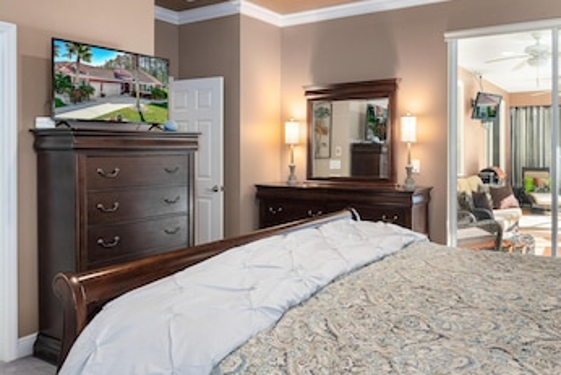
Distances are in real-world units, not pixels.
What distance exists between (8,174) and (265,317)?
2447 millimetres

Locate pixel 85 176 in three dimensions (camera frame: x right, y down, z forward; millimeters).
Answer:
(-1183, -86, 3183)

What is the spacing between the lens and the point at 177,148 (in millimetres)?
3690

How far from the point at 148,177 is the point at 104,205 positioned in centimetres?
36

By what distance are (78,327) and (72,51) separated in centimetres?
232

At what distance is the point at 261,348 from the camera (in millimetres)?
1449

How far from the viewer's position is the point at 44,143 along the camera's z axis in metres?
3.35

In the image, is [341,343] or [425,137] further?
[425,137]

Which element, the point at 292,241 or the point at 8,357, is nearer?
the point at 292,241

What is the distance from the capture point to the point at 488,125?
13.9 ft

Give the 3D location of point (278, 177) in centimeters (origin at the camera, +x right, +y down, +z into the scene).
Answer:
(0, -13, 557)

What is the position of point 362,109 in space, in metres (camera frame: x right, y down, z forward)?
(0.86, -0.81, 4.91)

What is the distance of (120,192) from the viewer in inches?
133

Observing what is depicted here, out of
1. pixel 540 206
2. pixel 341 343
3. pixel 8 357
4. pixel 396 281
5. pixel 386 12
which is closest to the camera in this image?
pixel 341 343

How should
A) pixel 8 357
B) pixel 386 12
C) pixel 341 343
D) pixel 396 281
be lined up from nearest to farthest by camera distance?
pixel 341 343 < pixel 396 281 < pixel 8 357 < pixel 386 12

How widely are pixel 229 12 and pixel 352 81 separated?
1468 millimetres

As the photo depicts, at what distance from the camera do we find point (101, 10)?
3.73 m

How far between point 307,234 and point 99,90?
2.01 m

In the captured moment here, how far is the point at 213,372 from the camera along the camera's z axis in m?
1.40

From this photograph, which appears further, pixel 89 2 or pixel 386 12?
pixel 386 12

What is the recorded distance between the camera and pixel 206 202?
529 centimetres

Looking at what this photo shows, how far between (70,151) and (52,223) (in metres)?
0.51

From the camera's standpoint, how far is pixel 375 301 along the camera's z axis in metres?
1.80
